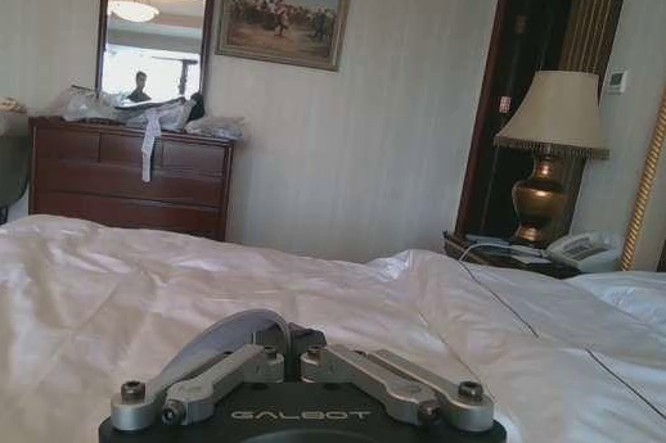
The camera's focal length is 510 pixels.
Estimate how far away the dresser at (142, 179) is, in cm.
294.4
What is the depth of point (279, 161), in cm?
342.1
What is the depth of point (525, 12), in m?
3.125
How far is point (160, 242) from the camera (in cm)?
140.1
